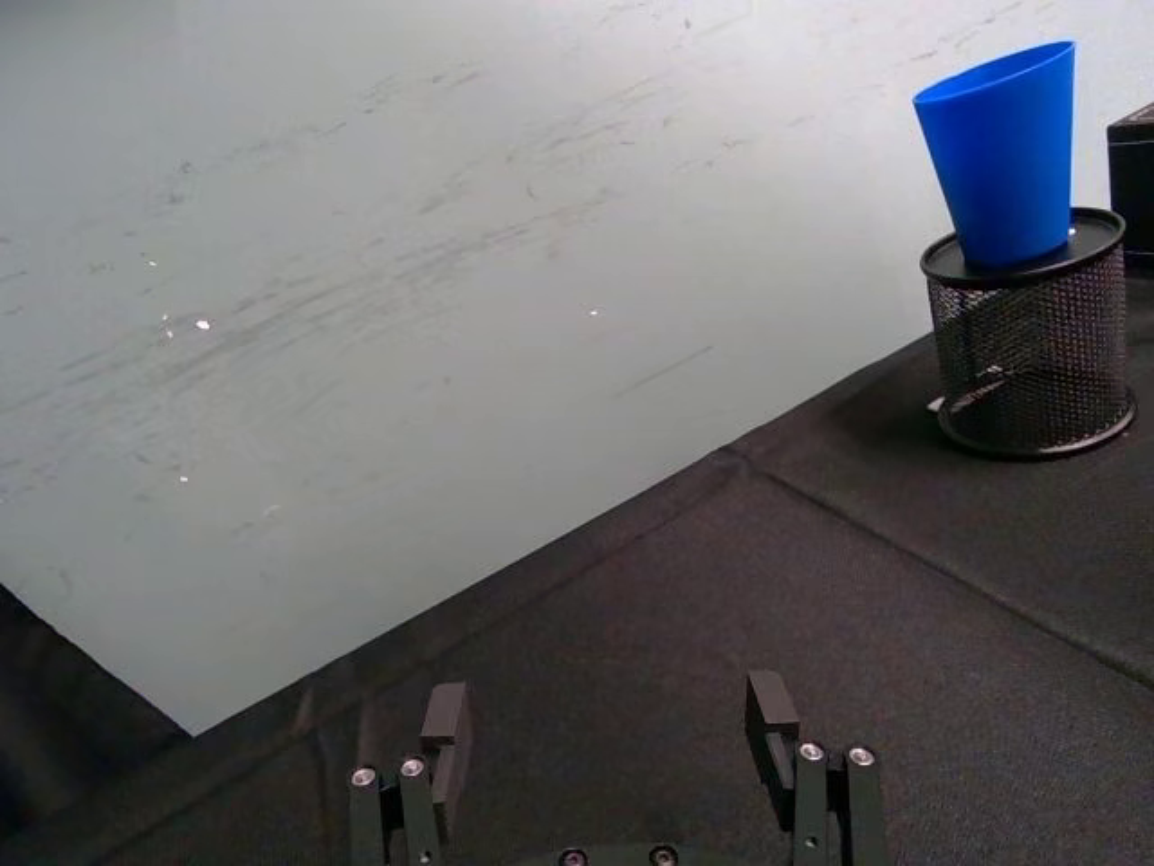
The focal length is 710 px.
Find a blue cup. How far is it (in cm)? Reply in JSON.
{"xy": [1005, 148], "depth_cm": 29.9}
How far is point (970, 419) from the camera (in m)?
0.368
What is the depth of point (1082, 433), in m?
0.336
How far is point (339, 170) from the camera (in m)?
0.596
